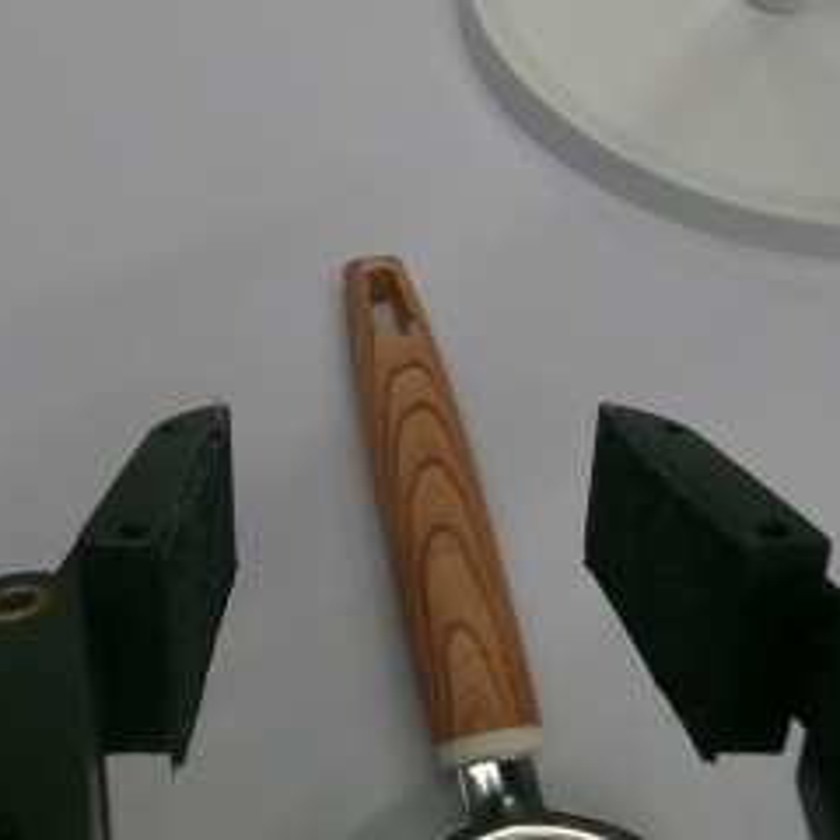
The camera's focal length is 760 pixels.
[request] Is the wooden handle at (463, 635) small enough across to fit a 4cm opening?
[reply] Yes
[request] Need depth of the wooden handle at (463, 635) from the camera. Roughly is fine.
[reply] 14cm
